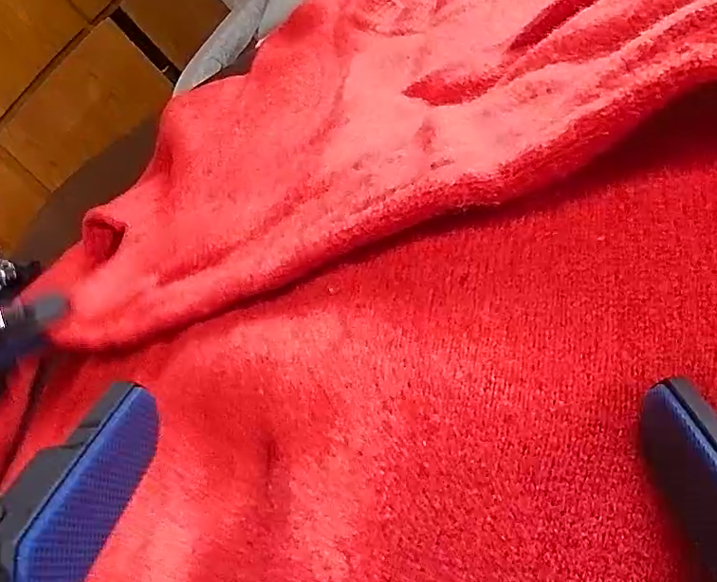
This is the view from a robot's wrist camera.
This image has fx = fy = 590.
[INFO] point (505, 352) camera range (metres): 0.142
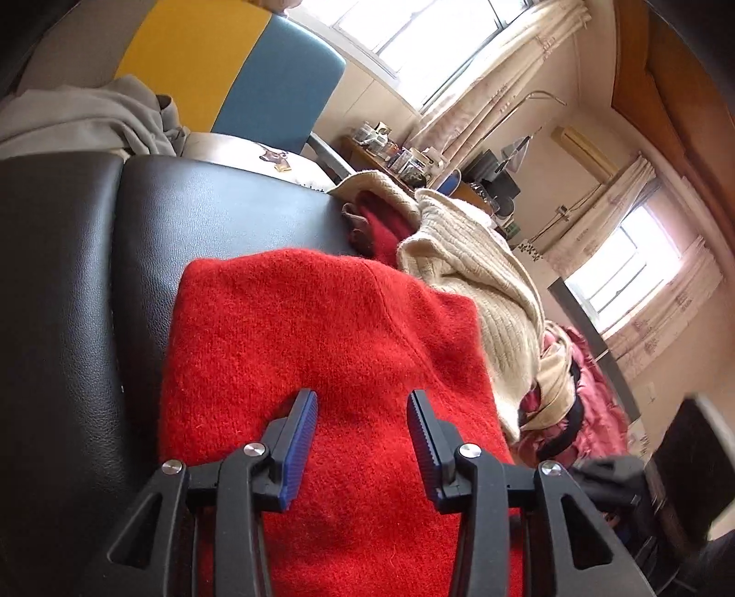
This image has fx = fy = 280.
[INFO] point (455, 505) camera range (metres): 0.066
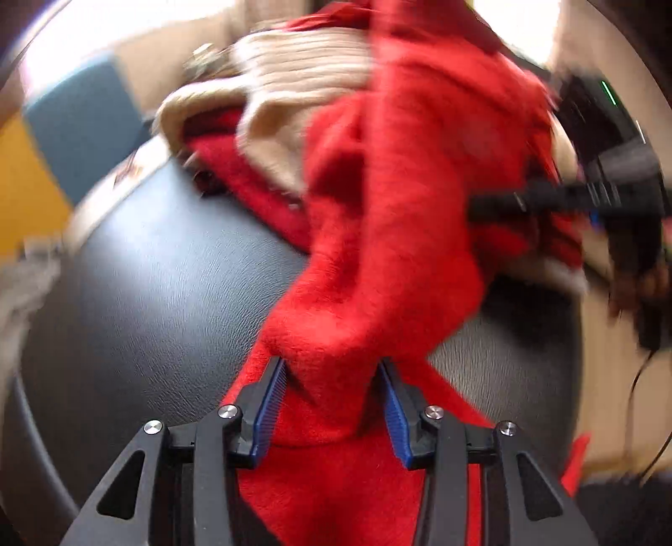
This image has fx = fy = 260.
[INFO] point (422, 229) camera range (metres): 0.105
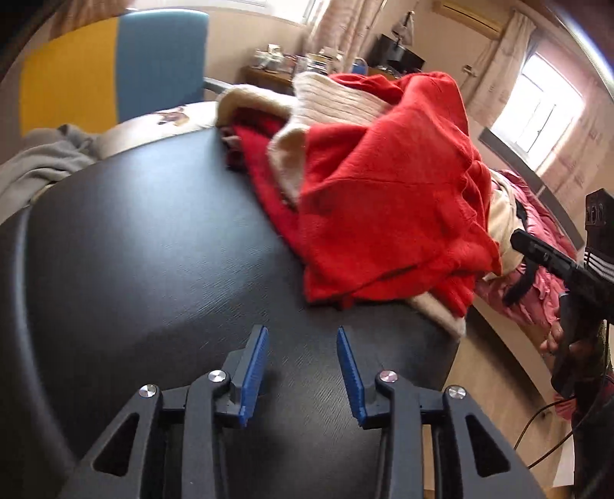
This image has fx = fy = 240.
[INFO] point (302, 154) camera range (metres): 0.249
